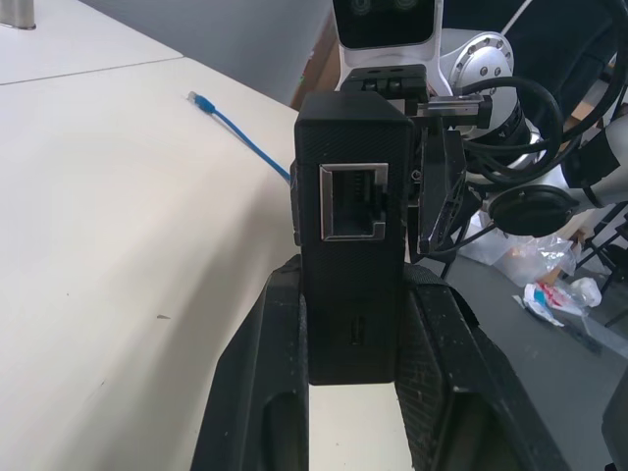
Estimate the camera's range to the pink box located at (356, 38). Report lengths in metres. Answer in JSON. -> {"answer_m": null}
